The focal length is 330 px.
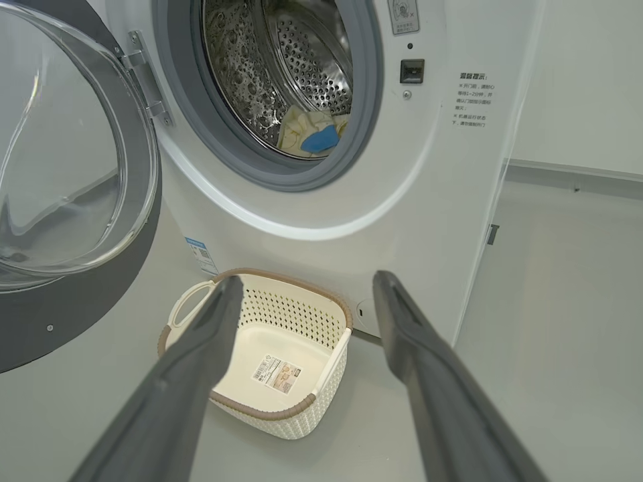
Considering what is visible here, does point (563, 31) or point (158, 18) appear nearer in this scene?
point (158, 18)

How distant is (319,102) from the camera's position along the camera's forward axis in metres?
0.675

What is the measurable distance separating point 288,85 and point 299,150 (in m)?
0.164

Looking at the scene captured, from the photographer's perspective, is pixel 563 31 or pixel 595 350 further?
pixel 563 31

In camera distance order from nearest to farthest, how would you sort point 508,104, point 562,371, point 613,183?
point 508,104, point 562,371, point 613,183

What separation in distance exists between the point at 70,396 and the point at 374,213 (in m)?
0.677

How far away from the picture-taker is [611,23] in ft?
2.204

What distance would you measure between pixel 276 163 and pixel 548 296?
0.595 m

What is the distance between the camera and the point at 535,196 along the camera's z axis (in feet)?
3.076

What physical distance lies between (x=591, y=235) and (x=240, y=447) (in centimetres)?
88.4

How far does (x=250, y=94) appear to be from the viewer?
64.1cm

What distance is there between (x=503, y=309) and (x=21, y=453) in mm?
921

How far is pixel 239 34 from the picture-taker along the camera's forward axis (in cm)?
64.9

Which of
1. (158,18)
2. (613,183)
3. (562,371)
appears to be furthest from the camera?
(613,183)

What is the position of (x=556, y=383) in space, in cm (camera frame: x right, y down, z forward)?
(38.1, 23.2, 54.1)

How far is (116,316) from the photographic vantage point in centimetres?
76.6

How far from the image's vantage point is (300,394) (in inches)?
22.14

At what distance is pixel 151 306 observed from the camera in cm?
78.4

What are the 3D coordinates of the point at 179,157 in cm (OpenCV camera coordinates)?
(-24.9, -14.6, 57.0)

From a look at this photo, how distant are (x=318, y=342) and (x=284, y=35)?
0.619m

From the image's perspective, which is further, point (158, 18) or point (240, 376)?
point (240, 376)

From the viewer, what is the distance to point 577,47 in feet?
2.363

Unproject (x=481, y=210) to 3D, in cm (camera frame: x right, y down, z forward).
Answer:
(16.7, -3.2, 35.2)
